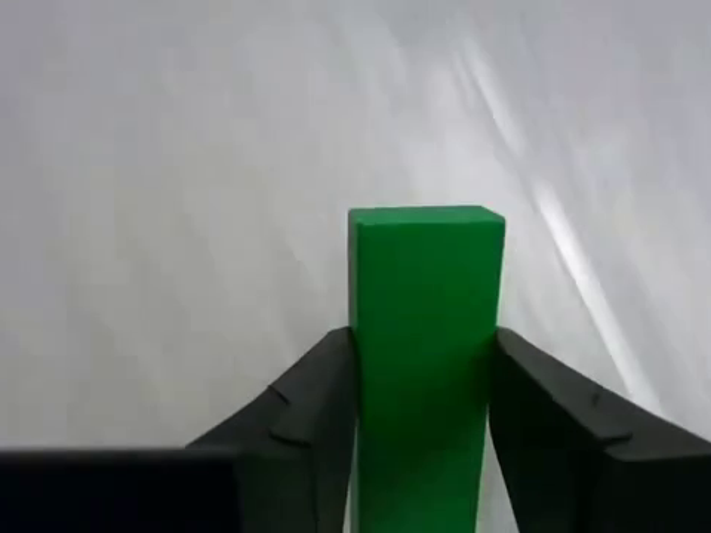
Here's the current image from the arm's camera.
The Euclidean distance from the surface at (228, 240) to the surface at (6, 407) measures 10.5cm.
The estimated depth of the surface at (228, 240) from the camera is 17.8cm.
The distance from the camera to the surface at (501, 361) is 9.1cm.
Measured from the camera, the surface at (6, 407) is 18.2cm away.
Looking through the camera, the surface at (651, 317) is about 14.6cm away.
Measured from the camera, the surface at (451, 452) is 10.1cm away.
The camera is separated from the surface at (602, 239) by 15.4cm.
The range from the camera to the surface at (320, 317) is 16.6cm.
